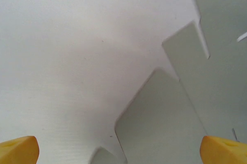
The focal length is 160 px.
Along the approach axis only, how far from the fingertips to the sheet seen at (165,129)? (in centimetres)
12.4cm

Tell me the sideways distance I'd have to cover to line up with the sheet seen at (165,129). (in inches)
2.7in right

